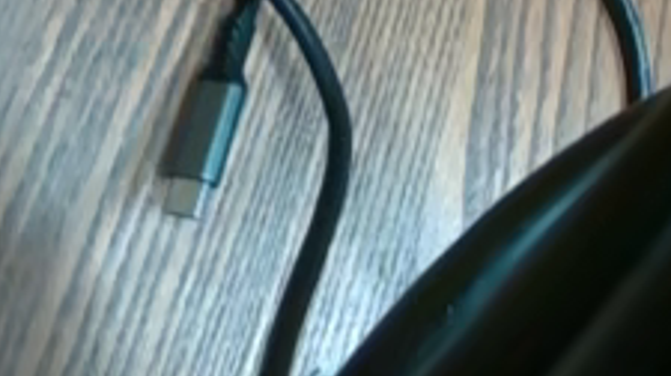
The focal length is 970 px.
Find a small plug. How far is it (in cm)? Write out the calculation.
Position in the image: (210, 111)
Edge pixels: (180, 216), (220, 75)
Size in pixels = sqrt((220 - 180)**2 + (216 - 75)**2) = 147 px
True size ~ 3.0 cm
Depth = focal length * true size / size in pixels = 970 * 3.0 / 147 = 19.8 cm
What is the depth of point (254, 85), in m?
0.207
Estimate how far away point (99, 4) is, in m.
0.193
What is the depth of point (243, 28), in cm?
20.4
